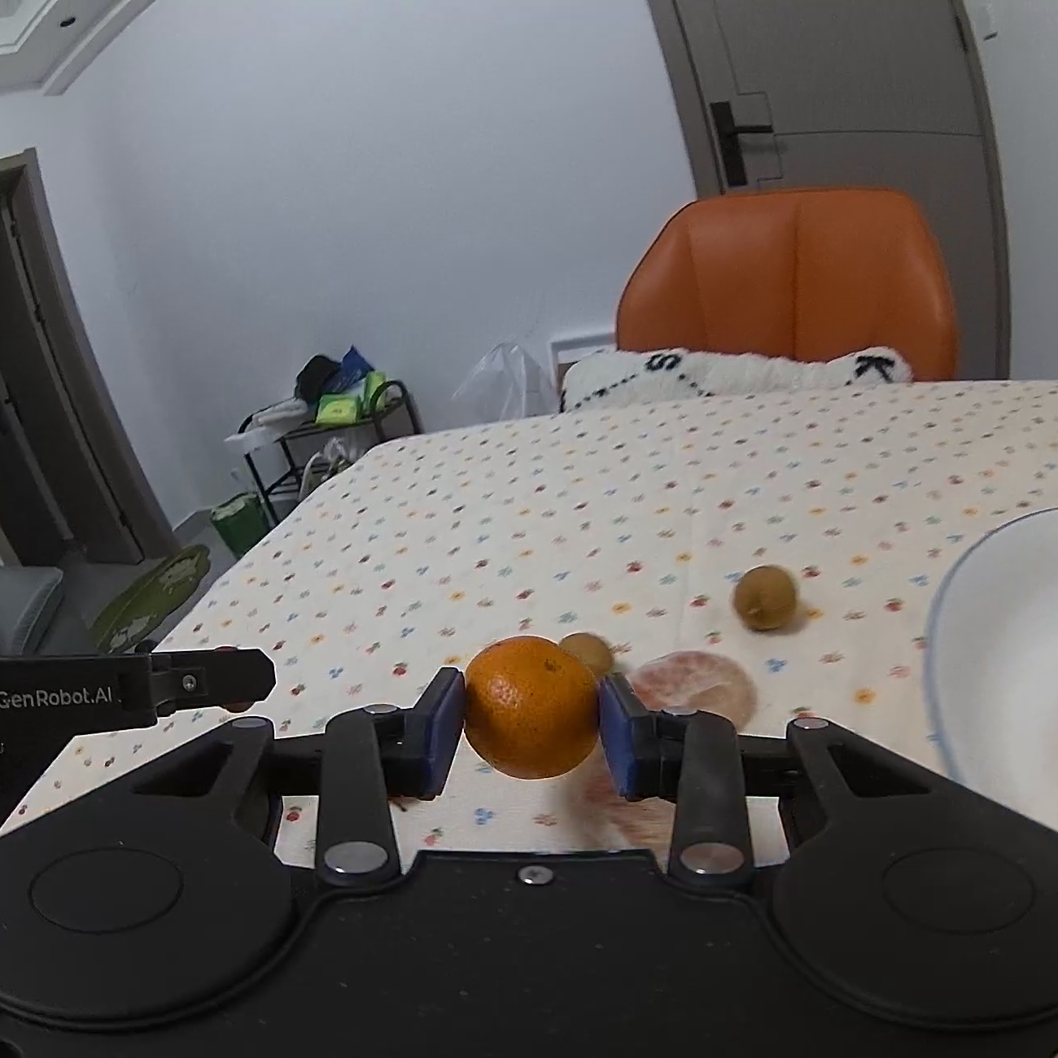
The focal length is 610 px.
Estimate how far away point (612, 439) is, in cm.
45.5
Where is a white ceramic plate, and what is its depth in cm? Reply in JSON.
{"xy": [1003, 740], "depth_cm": 14.9}
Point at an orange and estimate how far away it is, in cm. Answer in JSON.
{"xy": [533, 706], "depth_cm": 12.8}
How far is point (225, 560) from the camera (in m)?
2.248
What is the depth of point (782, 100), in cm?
116.8
